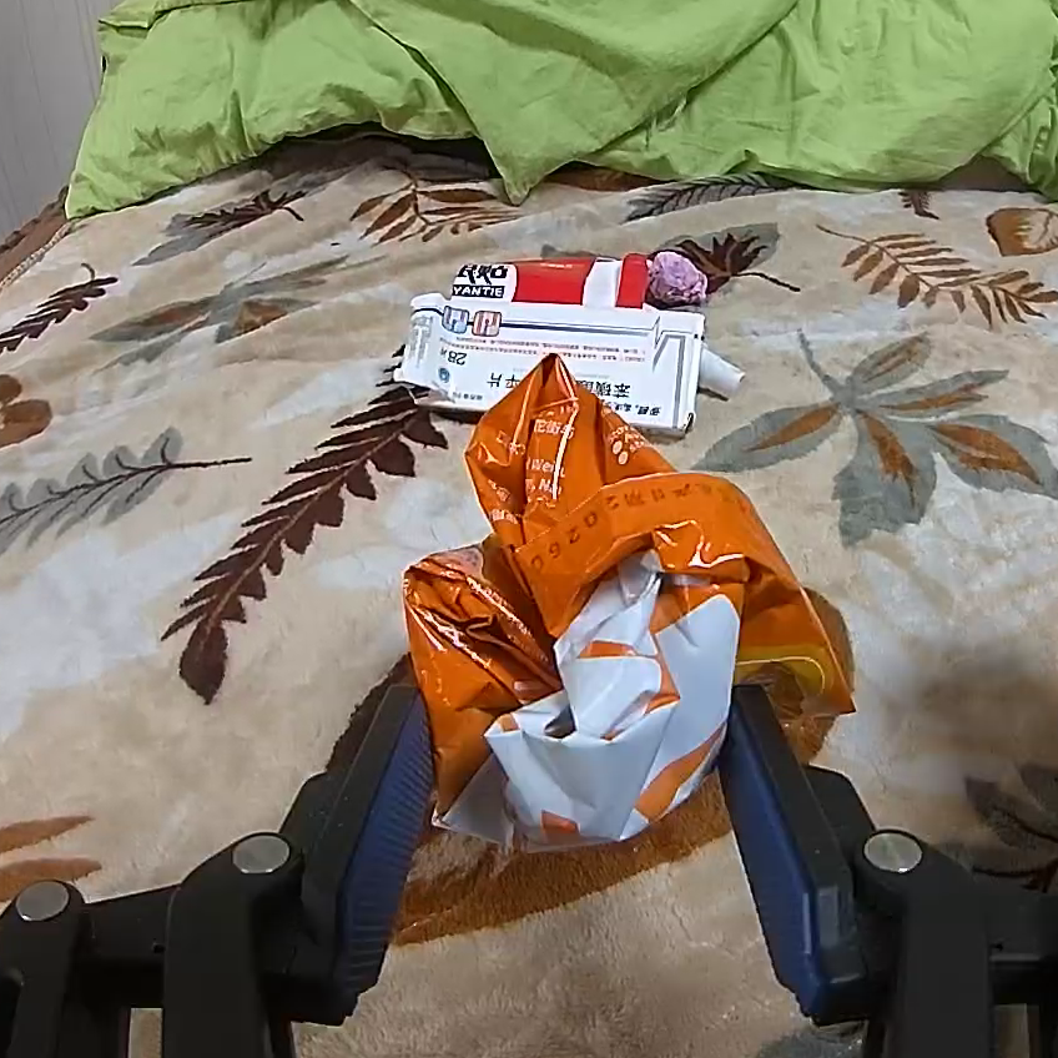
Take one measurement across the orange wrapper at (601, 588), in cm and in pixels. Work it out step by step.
Actual span ≈ 5.6 cm
Edge pixels: (423, 691), (750, 503)
Apparent span = sqrt((750 - 423)^2 + (691 - 503)^2) = 377 px
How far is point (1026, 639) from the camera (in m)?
0.21
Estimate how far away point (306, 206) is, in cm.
52.8
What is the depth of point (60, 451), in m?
0.30
